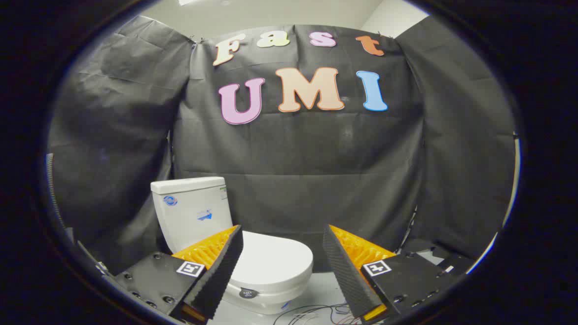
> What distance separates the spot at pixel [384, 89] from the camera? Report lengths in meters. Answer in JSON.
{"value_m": 0.692}
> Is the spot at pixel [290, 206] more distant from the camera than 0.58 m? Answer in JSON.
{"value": true}
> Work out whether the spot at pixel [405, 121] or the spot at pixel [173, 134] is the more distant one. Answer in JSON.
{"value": "spot at pixel [173, 134]"}
